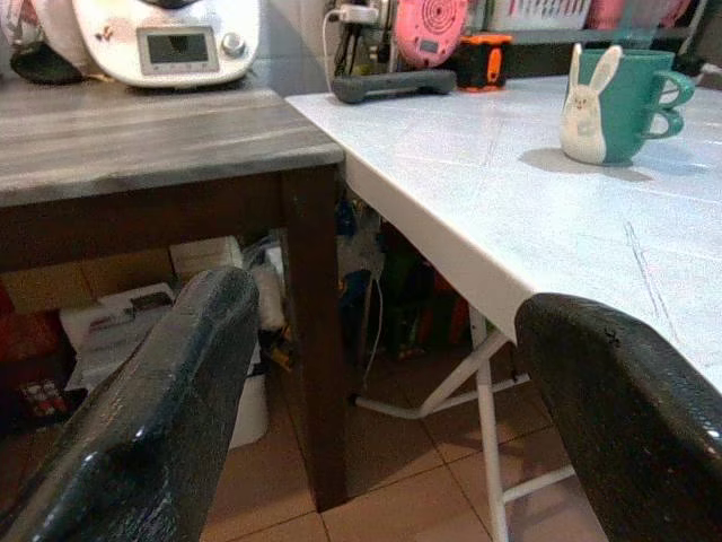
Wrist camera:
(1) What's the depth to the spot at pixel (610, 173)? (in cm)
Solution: 40.5 cm.
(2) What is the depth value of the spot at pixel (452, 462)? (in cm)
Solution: 95.3 cm, roughly.
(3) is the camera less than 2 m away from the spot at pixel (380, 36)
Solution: yes
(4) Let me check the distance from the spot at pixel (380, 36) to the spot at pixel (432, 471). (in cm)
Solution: That's roughly 84.7 cm.
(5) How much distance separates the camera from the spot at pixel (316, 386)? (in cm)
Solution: That's 69.7 cm.
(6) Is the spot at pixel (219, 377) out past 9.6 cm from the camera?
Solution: no
